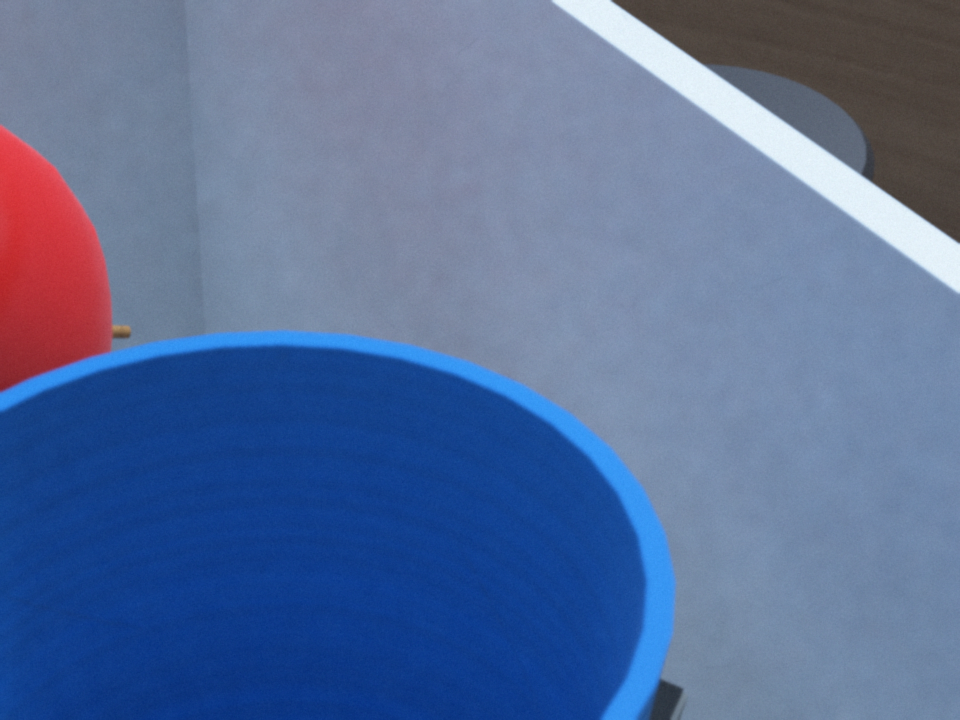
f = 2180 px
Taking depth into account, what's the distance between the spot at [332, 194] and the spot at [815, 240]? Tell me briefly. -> About 0.161 m.
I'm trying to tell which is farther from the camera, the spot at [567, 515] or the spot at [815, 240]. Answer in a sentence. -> The farther one is the spot at [815, 240].
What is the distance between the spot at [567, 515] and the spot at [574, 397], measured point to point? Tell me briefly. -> Roughly 0.154 m.
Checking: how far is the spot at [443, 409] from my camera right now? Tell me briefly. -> About 0.265 m.
